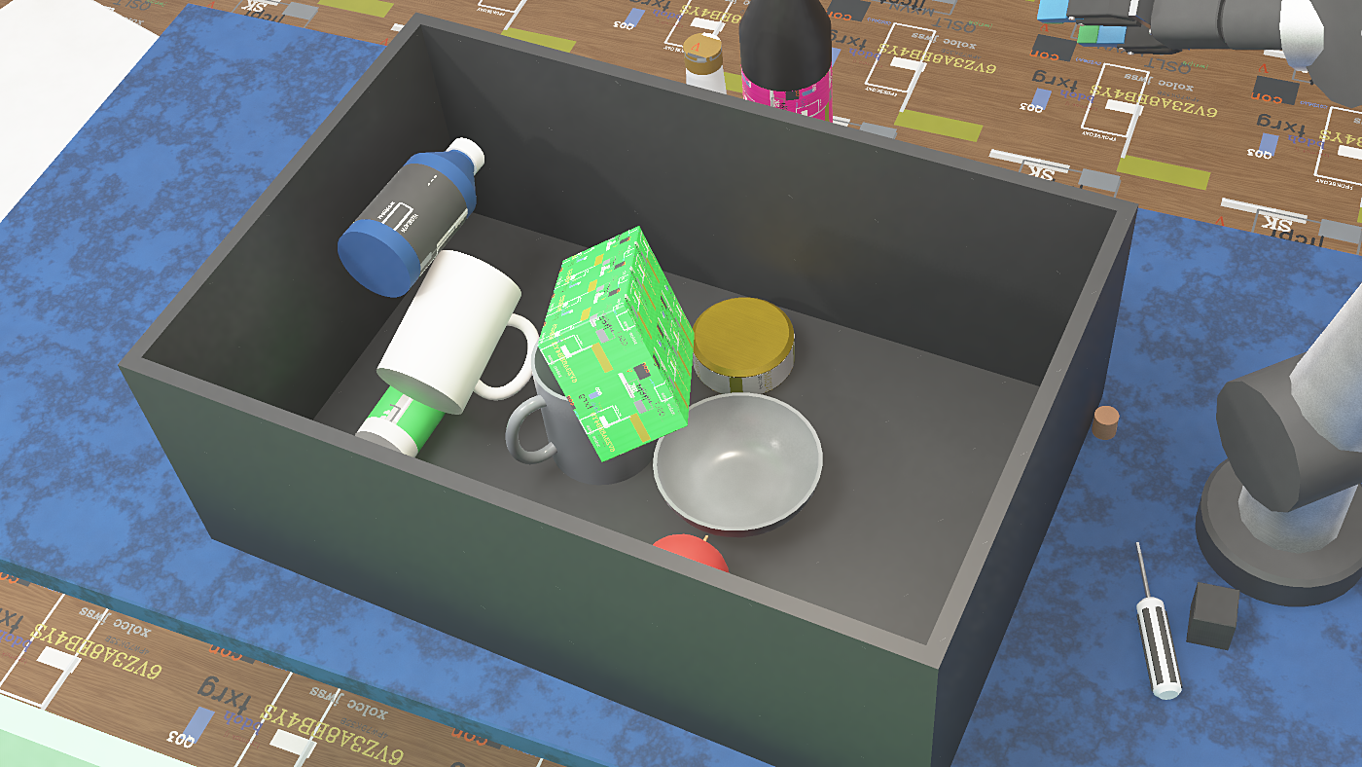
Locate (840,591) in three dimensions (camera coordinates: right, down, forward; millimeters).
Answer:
(119, 155, 1263)

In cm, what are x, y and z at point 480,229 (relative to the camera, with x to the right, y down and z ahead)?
(-18.1, -13.9, 152.7)

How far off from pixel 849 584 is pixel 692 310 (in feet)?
0.995

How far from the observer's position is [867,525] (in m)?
1.298

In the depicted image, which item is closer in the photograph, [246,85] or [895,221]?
[895,221]

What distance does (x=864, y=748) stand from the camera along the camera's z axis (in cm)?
109.7

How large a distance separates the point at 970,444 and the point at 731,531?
217 millimetres

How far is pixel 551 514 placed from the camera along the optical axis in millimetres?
1063

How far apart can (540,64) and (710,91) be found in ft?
0.480

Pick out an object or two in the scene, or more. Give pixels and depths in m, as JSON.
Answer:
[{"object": "cap", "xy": [1105, 422], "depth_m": 1.318}, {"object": "bottle", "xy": [412, 219], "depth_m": 1.284}]

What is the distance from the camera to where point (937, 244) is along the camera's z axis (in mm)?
1295

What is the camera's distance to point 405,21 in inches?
118.06

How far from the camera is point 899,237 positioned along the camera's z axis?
1.307 metres

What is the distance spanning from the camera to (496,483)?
4.429 feet

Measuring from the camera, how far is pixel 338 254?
1364mm

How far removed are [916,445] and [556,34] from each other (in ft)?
5.838

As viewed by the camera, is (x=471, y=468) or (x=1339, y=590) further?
(x=471, y=468)

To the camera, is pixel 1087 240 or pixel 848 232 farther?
pixel 848 232
